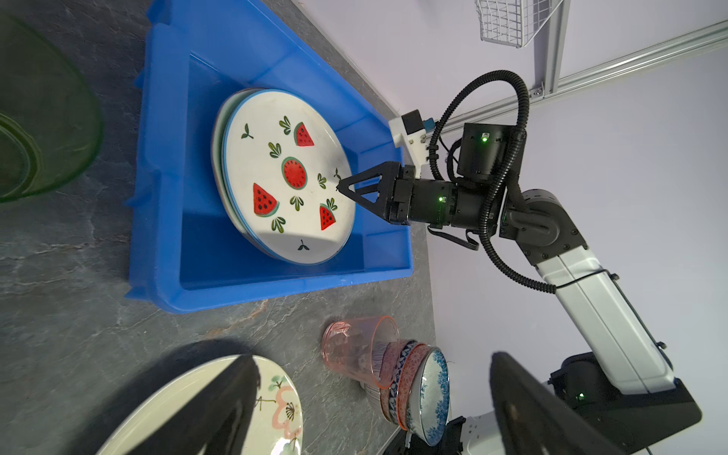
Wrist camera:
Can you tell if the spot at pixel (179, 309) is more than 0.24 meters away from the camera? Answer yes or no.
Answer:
no
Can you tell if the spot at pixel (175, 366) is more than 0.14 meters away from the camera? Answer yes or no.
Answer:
yes
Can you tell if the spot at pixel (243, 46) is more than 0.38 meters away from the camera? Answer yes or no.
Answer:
no
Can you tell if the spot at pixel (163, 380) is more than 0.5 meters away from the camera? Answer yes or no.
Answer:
no
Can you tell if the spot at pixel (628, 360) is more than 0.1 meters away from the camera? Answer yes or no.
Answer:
yes
